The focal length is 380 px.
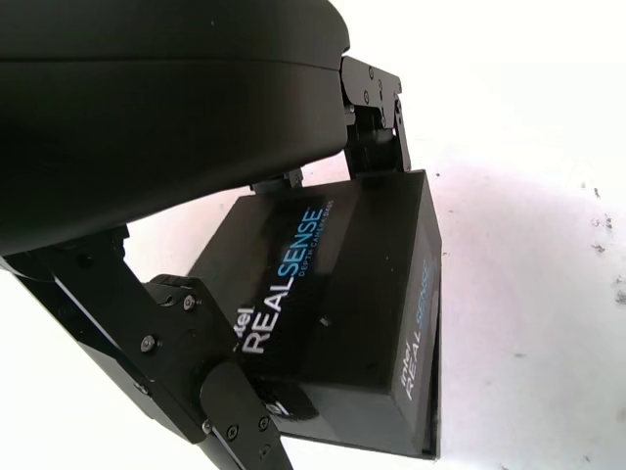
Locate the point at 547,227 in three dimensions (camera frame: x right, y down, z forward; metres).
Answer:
(0.141, -0.002, 0.229)

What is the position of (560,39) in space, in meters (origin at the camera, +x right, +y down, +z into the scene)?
(0.178, -0.137, 0.272)

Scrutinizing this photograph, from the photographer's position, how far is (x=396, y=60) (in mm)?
280

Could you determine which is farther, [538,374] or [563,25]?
[563,25]

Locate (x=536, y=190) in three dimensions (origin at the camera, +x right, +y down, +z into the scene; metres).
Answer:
(0.140, -0.025, 0.238)

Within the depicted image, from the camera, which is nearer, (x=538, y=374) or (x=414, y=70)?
(x=538, y=374)

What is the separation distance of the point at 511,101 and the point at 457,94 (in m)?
0.036

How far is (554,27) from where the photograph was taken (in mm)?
276

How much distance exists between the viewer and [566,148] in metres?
0.246

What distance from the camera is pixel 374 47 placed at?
0.288m

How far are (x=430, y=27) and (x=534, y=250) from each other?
7.07 inches

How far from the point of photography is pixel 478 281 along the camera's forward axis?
22.0 centimetres

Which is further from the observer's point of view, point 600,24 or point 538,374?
point 600,24

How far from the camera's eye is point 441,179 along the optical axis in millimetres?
244

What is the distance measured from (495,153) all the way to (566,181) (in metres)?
0.046

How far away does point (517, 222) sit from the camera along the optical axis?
0.231m

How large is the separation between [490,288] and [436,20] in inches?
8.05

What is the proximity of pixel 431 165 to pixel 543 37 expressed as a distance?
0.439 ft

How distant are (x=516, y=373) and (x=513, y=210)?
95 mm

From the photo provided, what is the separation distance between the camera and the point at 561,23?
27.6 centimetres

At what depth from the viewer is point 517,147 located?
0.249 m
